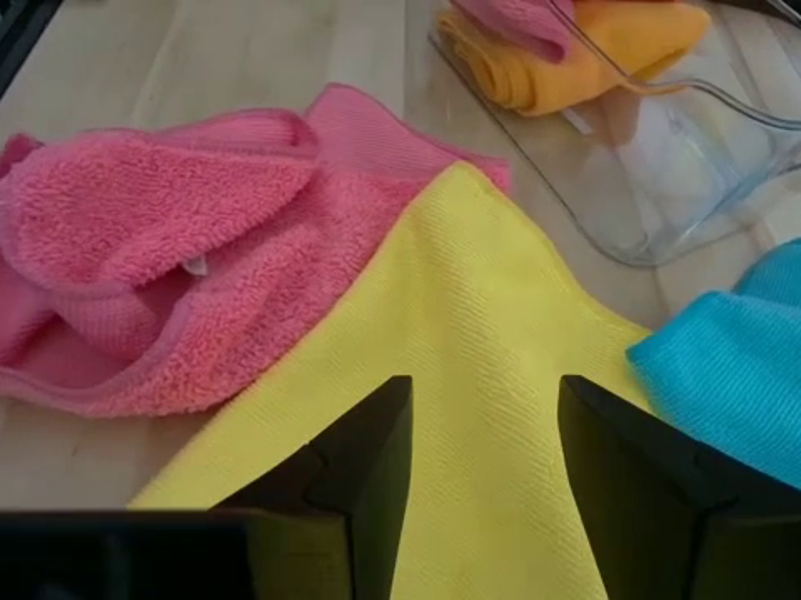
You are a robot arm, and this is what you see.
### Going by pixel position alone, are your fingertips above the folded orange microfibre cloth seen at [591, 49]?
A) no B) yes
A

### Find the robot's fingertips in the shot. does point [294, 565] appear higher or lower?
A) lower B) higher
A

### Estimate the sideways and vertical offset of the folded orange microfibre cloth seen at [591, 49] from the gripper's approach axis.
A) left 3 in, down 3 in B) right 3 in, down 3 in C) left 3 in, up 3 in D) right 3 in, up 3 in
D

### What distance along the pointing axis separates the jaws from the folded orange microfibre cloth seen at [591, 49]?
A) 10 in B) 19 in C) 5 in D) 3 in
A

